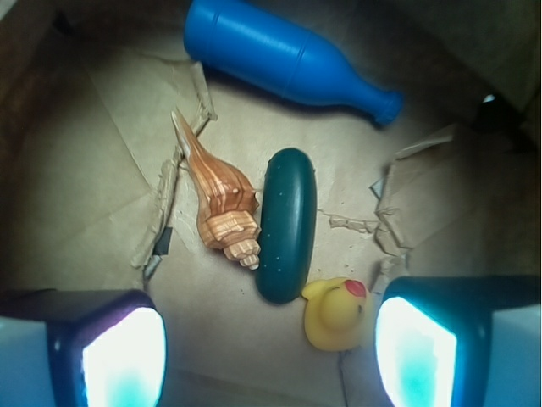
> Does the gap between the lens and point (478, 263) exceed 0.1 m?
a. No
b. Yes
b. Yes
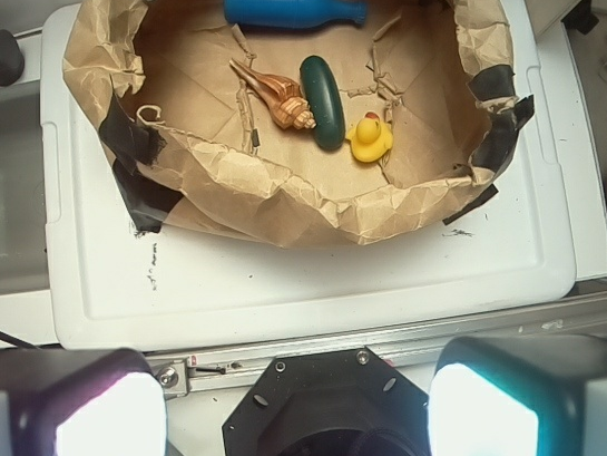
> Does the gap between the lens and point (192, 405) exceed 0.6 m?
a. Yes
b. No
b. No
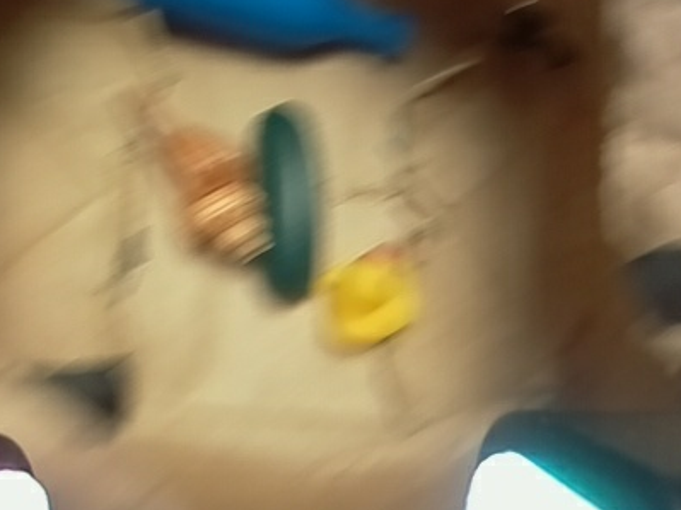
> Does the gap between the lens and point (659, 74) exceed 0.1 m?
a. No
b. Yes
b. Yes
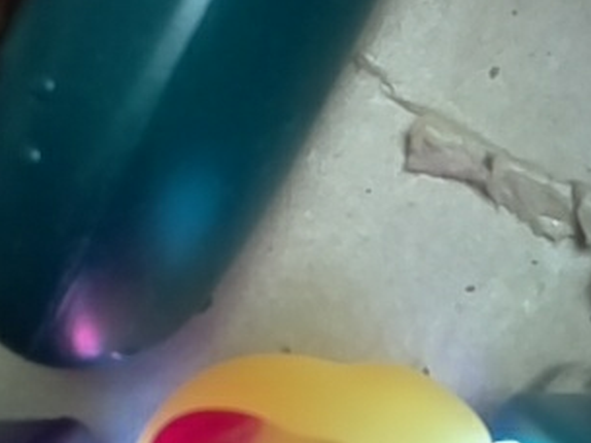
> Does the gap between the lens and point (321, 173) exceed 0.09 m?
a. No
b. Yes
a. No
